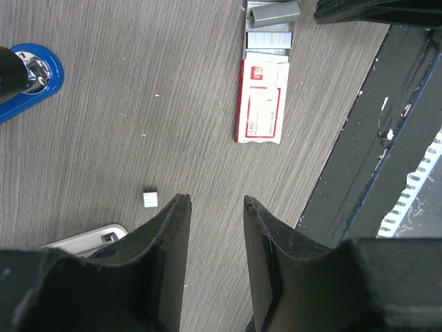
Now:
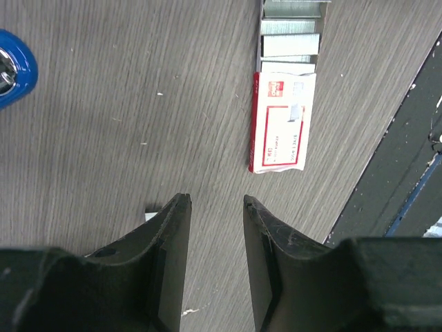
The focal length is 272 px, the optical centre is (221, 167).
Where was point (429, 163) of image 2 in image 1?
[381, 157]
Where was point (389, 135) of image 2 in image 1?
[345, 132]
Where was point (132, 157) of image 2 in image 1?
[134, 146]
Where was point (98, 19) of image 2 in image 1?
[111, 38]
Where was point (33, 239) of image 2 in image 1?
[49, 215]
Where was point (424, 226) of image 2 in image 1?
[381, 212]
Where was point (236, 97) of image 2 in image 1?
[217, 98]
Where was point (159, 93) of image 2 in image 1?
[156, 95]
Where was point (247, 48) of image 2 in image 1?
[225, 61]
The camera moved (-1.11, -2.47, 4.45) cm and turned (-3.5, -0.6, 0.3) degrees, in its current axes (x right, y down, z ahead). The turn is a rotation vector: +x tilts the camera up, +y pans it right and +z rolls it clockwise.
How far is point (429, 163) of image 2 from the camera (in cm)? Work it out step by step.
Match in image 1: (381, 157)
Lens distortion: small
Without the rotation = (381, 157) rotated by (3.5, 0.6, -0.3) degrees = (385, 139)
Parallax in x = 385 - 429 = -44 px
Pixels from centre = 385 - 221 = 164 px
Depth = (focal length · move right - pixels from centre · move ahead) / parallax = (272 · (-1.11) - 164 · 4.45) / (-44) = (-301.92 - 729.8) / (-44) = -1031.72 / (-44) = 23.4 cm
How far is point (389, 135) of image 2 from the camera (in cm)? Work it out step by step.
Match in image 1: (345, 132)
Lens distortion: small
Without the rotation = (345, 132) rotated by (3.5, 0.6, -0.3) degrees = (349, 114)
Parallax in x = 349 - 389 = -40 px
Pixels from centre = 349 - 221 = 128 px
Depth = (focal length · move right - pixels from centre · move ahead) / parallax = (272 · (-1.11) - 128 · 4.45) / (-40) = (-301.92 - 569.6) / (-40) = -871.52 / (-40) = 21.8 cm
